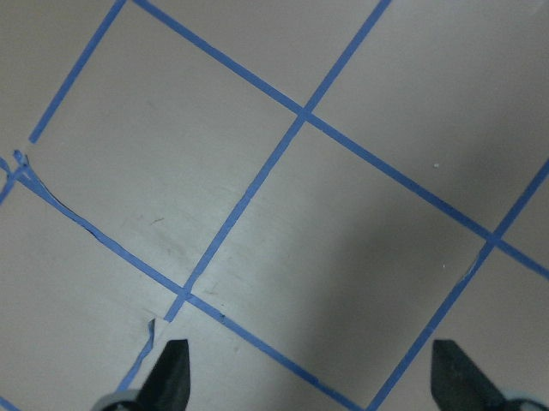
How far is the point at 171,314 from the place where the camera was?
0.45 meters

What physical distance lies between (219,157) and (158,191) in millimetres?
79

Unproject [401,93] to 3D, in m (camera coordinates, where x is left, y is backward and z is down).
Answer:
(-0.131, -0.421, -0.120)

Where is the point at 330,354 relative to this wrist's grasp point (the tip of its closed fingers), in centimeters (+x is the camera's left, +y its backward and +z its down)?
(-4.7, -27.6, 10.4)

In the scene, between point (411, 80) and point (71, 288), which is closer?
point (411, 80)

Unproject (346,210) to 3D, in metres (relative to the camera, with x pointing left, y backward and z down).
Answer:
(-0.075, -0.430, 0.003)

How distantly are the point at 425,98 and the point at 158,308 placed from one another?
37.2cm

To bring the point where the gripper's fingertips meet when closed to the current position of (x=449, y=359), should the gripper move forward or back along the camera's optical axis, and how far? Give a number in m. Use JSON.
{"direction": "back", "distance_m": 0.030}

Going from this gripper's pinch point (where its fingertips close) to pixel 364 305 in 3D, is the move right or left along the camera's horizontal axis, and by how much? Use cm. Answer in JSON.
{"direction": "right", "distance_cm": 8.3}

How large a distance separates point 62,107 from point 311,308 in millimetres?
359

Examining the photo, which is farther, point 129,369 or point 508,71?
point 129,369

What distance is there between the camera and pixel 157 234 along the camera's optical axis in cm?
44.6

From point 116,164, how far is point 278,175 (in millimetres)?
183

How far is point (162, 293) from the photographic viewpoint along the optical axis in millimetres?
448

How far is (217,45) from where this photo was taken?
0.43 meters

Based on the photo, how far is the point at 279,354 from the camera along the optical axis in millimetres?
441

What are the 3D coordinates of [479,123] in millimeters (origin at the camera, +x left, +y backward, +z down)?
(-212, -417, -88)

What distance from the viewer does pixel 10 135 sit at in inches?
17.85

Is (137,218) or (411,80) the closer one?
(411,80)

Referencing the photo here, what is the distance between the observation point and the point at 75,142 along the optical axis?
449mm

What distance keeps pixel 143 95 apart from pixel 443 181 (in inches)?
13.33

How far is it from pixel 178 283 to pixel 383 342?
0.767 feet

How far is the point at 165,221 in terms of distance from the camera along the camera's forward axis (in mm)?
445

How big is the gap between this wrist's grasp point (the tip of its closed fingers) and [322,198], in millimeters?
282

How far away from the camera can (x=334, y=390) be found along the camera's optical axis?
1.437 feet
